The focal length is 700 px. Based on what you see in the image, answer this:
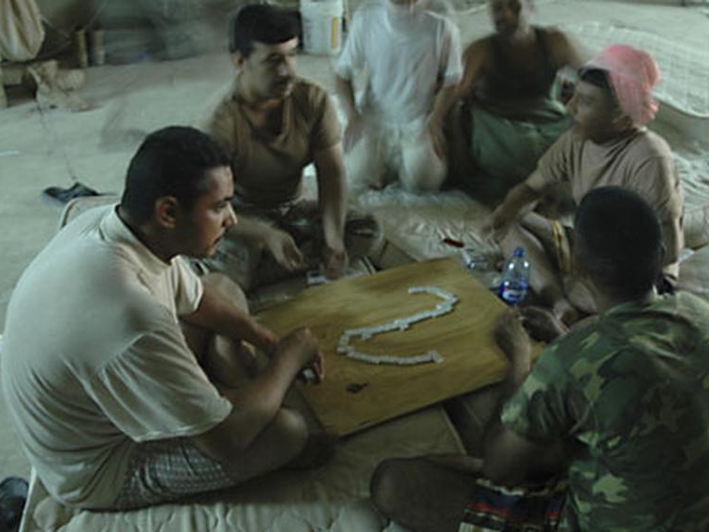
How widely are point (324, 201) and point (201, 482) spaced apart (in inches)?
50.9

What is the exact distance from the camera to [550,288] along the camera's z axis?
2.36 meters

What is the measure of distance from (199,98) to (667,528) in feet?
8.49

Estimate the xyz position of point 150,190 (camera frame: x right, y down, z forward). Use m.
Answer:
(-0.40, -0.15, 1.40)

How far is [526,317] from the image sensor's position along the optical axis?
204 centimetres

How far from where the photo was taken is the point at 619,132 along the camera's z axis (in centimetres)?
214

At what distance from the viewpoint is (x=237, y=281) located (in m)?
2.36

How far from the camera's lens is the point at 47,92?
15.1 feet

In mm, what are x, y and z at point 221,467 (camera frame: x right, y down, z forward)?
(-291, 442, 1548)

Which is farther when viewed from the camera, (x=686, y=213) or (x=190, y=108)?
(x=190, y=108)

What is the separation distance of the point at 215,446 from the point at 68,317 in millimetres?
389

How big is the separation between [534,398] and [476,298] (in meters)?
0.99

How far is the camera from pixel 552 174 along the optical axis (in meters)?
2.42

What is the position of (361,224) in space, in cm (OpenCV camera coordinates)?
(3, -16, 270)

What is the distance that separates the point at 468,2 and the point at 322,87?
0.70 m

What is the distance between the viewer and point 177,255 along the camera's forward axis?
1.55 metres

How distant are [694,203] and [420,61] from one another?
1.28m

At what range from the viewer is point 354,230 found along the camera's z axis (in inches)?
106

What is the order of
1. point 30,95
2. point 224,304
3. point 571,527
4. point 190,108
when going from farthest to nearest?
1. point 30,95
2. point 190,108
3. point 224,304
4. point 571,527

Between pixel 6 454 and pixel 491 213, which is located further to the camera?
pixel 491 213

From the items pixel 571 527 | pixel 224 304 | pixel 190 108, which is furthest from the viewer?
pixel 190 108

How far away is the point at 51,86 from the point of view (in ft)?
14.5
